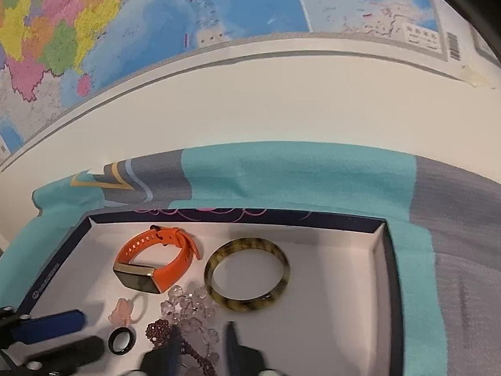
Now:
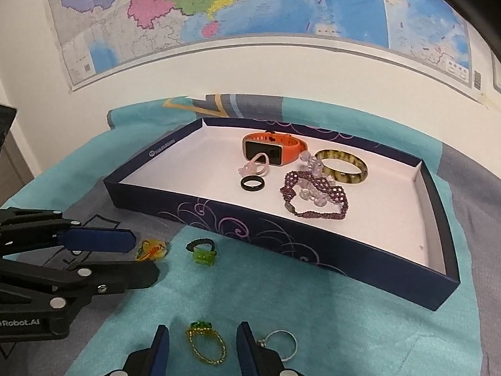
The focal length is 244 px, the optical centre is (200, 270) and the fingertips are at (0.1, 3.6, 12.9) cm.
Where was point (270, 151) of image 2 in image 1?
[140, 280]
